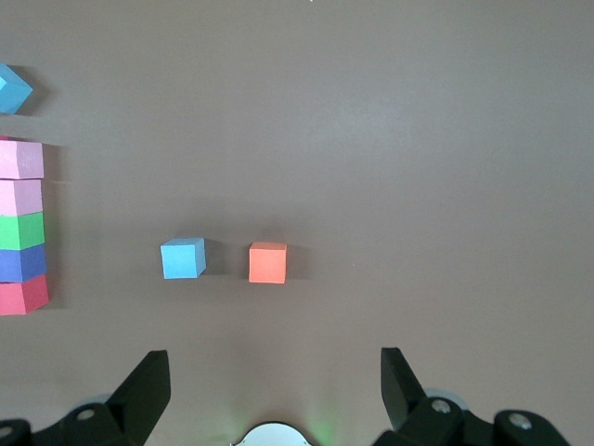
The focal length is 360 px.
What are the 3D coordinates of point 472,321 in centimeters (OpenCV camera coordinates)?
(33.8, 18.8, 69.5)

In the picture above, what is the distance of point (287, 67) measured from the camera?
2.046 ft

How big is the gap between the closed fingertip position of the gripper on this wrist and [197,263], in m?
0.493

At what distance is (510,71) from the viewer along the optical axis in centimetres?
62.0

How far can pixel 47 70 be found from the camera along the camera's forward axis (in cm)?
62.7

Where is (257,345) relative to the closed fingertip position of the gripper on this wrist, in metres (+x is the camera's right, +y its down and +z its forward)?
(-0.071, 0.178, 0.544)

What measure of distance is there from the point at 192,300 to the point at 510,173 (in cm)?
63.9

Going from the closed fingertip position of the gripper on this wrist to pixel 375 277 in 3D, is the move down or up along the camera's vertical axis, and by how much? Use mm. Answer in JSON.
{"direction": "down", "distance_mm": 41}

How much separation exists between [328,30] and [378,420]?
754 mm

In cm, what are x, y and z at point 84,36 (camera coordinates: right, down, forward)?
(-37.2, -32.6, 61.8)

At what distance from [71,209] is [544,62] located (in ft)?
2.918

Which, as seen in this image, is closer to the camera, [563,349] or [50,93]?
[50,93]

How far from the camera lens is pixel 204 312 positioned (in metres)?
0.698

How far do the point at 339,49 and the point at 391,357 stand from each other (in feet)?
1.953

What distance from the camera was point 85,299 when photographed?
27.39 inches

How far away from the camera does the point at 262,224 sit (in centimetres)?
66.9

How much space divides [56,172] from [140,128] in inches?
7.11

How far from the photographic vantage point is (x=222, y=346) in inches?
27.90

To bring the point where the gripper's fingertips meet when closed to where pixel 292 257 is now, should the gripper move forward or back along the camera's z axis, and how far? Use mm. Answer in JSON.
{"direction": "forward", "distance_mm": 515}

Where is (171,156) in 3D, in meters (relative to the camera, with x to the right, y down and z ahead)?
(-0.232, -0.123, 0.650)

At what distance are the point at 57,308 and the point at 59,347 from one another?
0.270 ft

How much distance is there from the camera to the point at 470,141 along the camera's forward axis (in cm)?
64.0

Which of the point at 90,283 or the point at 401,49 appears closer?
the point at 401,49

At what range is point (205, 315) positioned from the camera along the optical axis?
699 mm

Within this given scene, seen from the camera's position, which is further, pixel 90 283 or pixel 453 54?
pixel 90 283
